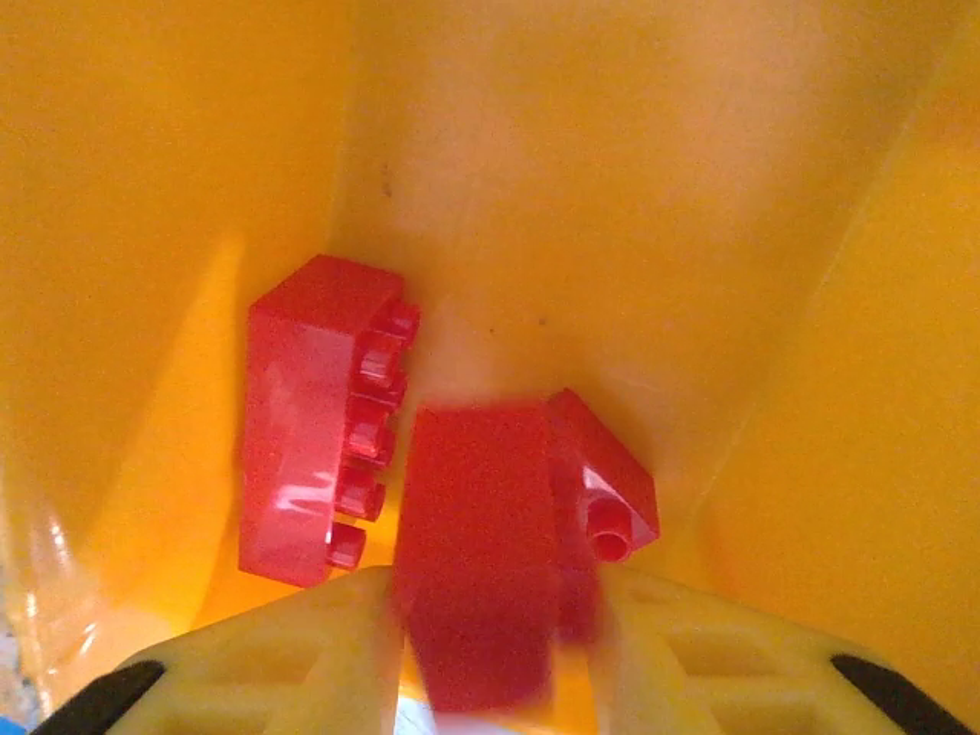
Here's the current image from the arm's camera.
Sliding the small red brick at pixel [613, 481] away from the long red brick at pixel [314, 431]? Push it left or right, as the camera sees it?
right
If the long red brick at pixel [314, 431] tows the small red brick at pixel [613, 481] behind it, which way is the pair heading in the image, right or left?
left
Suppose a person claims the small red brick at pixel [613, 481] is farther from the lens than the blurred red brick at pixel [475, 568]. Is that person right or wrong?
right
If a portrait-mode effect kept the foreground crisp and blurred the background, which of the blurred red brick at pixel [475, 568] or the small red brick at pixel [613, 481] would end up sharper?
the blurred red brick
